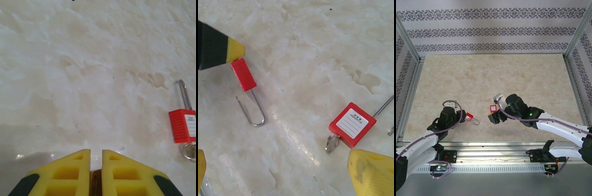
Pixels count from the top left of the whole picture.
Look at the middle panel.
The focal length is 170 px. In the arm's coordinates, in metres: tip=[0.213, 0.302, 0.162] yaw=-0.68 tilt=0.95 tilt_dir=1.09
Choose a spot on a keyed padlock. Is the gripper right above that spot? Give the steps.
Keyed padlock: at (352, 127)
Going straight down, the gripper lands at: (306, 171)
Error right in the picture: about 0.064 m
Error up in the picture: about 0.049 m
Picture right, in the arm's axes = (cos(yaw), sin(yaw)) = (cos(-0.68), sin(-0.68)) = (0.778, -0.629)
Picture up, in the arm's axes = (-sin(yaw), cos(yaw)) = (0.629, 0.778)
Move = error right * picture right + error up * picture up = 0.064 * (0.778, -0.629) + 0.049 * (0.629, 0.778) = (0.081, -0.002) m
Target = tip + move = (0.213, 0.302) + (0.081, -0.002) = (0.294, 0.300) m
Distance to move = sqrt(0.081^2 + (-0.002)^2) = 0.081 m
Lined up (within 0.02 m)? 0.081 >= 0.02, so no
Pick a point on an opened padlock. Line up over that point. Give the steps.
Opened padlock: at (244, 74)
Going straight down, the gripper lands at: (306, 171)
Error right in the picture: about -0.070 m
Error up in the picture: about 0.123 m
Picture right, in the arm's axes = (cos(yaw), sin(yaw)) = (cos(-0.68), sin(-0.68)) = (0.778, -0.629)
Picture up, in the arm's axes = (-sin(yaw), cos(yaw)) = (0.629, 0.778)
Move = error right * picture right + error up * picture up = -0.070 * (0.778, -0.629) + 0.123 * (0.629, 0.778) = (0.023, 0.140) m
Target = tip + move = (0.213, 0.302) + (0.023, 0.140) = (0.236, 0.442) m
Distance to move = sqrt(0.023^2 + 0.140^2) = 0.142 m
Lined up already (within 0.02 m)? 0.142 >= 0.02, so no
